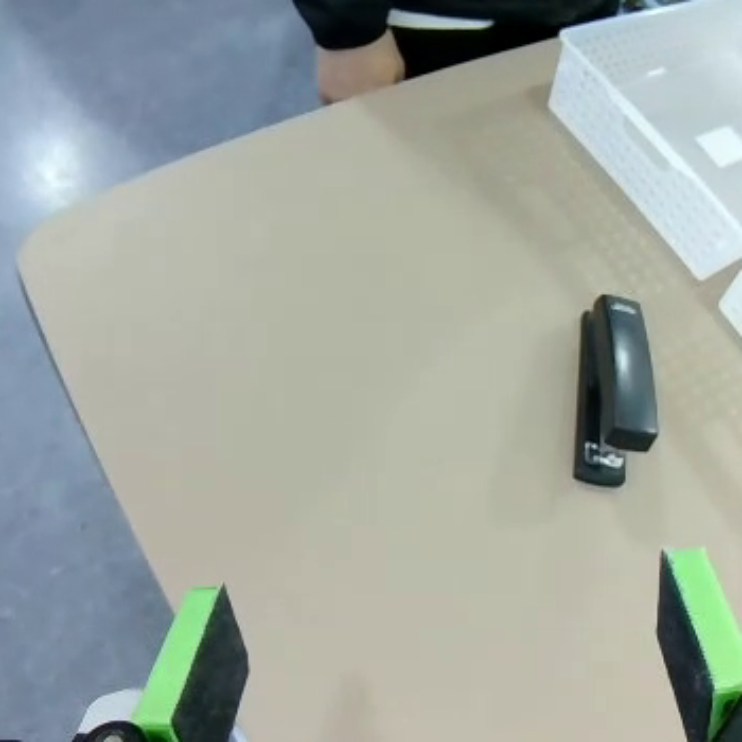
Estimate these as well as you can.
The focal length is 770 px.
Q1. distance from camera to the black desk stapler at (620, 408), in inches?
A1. 16.5 in, roughly.

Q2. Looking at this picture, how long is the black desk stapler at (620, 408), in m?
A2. 0.118 m, roughly.

